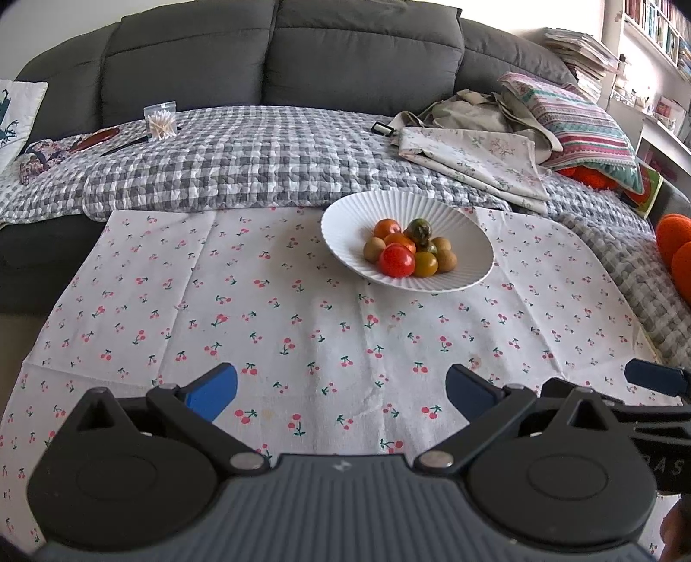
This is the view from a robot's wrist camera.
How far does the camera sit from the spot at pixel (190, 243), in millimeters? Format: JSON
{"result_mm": 391}

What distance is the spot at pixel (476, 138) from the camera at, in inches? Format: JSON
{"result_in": 23.6}

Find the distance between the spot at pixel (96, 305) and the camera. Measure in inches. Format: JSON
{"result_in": 11.6}

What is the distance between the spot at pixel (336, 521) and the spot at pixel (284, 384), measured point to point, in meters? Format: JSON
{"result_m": 0.224}

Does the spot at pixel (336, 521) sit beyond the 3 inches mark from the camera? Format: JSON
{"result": false}

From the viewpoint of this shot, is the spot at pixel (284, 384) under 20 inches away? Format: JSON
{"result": true}

